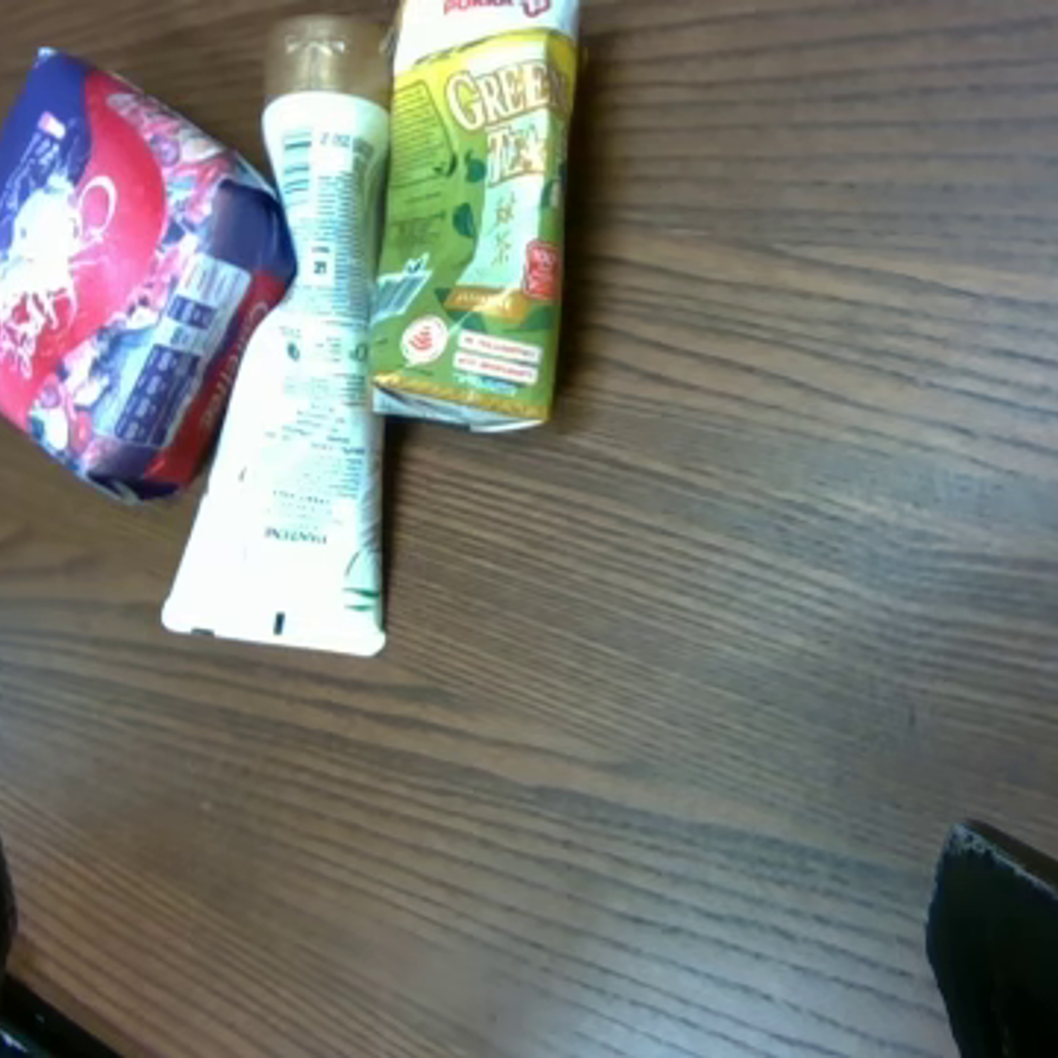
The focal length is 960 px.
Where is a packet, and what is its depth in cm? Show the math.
Pixel: (124, 263)
Endpoints: (32, 433), (188, 120)
Size in the image = sqrt((188 - 32)^2 + (433 - 120)^2) = 350 px
Physical size: about 12.7 cm
Distance = focal length * physical size / size in the image = 960 * 12.7 / 350 = 34.8 cm
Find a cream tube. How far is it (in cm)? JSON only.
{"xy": [280, 568], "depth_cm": 32.8}
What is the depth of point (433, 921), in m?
0.34
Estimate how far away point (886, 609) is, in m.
0.27
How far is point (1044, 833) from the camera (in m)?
0.25
